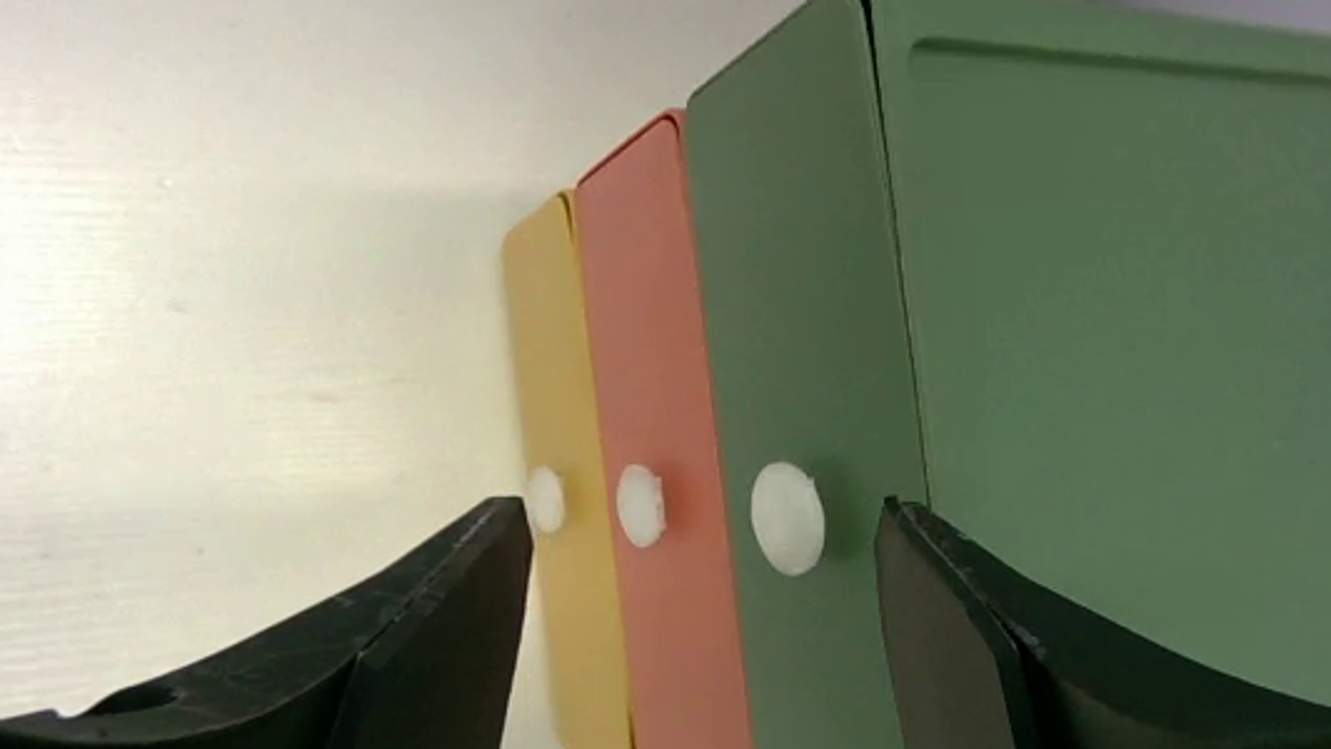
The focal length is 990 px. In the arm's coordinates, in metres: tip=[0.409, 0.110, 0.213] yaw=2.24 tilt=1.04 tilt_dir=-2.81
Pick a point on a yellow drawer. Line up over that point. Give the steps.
Yellow drawer: at (563, 612)
Where the gripper would land: (407, 500)
Error right in the image ≈ 0.048 m
Error up in the image ≈ -0.038 m
Image right, in the arm's axes = (cos(yaw), sin(yaw)) = (cos(2.24), sin(2.24)) = (-0.620, 0.784)
Image up, in the arm's axes = (-sin(yaw), cos(yaw)) = (-0.784, -0.620)
Move = error right * image right + error up * image up = 0.048 * (-0.620, 0.784) + (-0.038) * (-0.784, -0.620) = (0.000, 0.061) m
Target = tip + move = (0.409, 0.110) + (0.000, 0.061) = (0.409, 0.171) m
Length of the move = sqrt(0.000^2 + 0.061^2) = 0.061 m
Lined up before moving (within 0.02 m)? 0.061 >= 0.02, so no
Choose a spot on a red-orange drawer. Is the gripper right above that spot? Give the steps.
Red-orange drawer: at (670, 637)
Where the gripper would land: (407, 500)
Error right in the image ≈ 0.045 m
Error up in the image ≈ -0.035 m
Image right, in the arm's axes = (cos(yaw), sin(yaw)) = (cos(2.24), sin(2.24)) = (-0.620, 0.784)
Image up, in the arm's axes = (-sin(yaw), cos(yaw)) = (-0.784, -0.620)
Move = error right * image right + error up * image up = 0.045 * (-0.620, 0.784) + (-0.035) * (-0.784, -0.620) = (0.000, 0.057) m
Target = tip + move = (0.409, 0.110) + (0.000, 0.057) = (0.409, 0.167) m
Length of the move = sqrt(0.000^2 + 0.057^2) = 0.057 m
Lined up (within 0.02 m)? 0.057 >= 0.02, so no
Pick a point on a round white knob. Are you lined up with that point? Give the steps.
Round white knob: at (787, 515)
Where the gripper would land: (407, 500)
Error right in the image ≈ 0.033 m
Error up in the image ≈ 0.000 m
Image right, in the arm's axes = (cos(yaw), sin(yaw)) = (cos(2.24), sin(2.24)) = (-0.620, 0.784)
Image up, in the arm's axes = (-sin(yaw), cos(yaw)) = (-0.784, -0.620)
Move = error right * image right + error up * image up = 0.033 * (-0.620, 0.784) + 0.000 * (-0.784, -0.620) = (-0.020, 0.026) m
Target = tip + move = (0.409, 0.110) + (-0.020, 0.026) = (0.389, 0.136) m
Length of the move = sqrt((-0.020)^2 + 0.026^2) = 0.033 m
Lined up (within 0.02 m)? 0.033 >= 0.02, so no
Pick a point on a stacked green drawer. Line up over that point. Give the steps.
Stacked green drawer: at (1157, 338)
Where the gripper would land: (407, 500)
Error right in the image ≈ 0.099 m
Error up in the image ≈ 0.034 m
Image right, in the arm's axes = (cos(yaw), sin(yaw)) = (cos(2.24), sin(2.24)) = (-0.620, 0.784)
Image up, in the arm's axes = (-sin(yaw), cos(yaw)) = (-0.784, -0.620)
Move = error right * image right + error up * image up = 0.099 * (-0.620, 0.784) + 0.034 * (-0.784, -0.620) = (-0.088, 0.057) m
Target = tip + move = (0.409, 0.110) + (-0.088, 0.057) = (0.321, 0.167) m
Length of the move = sqrt((-0.088)^2 + 0.057^2) = 0.105 m
Lined up before moving (within 0.02 m)? 0.105 >= 0.02, so no
